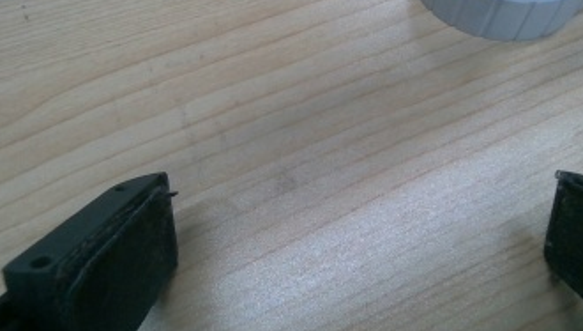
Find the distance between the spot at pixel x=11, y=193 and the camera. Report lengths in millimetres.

110 mm

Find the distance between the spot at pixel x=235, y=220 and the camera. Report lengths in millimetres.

103 mm

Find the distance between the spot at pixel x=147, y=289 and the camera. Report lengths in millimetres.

77 mm

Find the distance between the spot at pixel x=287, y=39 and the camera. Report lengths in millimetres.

130 mm

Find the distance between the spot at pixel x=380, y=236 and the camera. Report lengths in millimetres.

98 mm

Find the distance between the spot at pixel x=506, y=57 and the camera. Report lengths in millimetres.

120 mm

